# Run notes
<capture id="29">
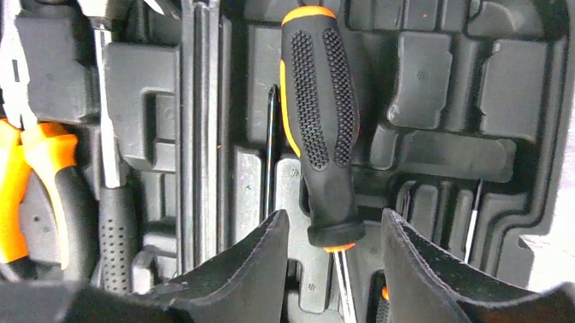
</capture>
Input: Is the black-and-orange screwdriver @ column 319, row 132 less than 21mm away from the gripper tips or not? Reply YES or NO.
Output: NO
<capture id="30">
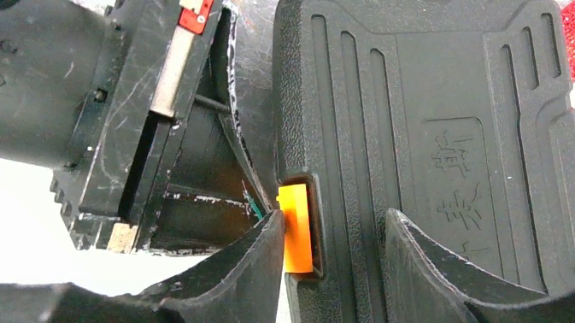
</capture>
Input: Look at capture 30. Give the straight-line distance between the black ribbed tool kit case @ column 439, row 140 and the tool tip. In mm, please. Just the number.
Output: 57
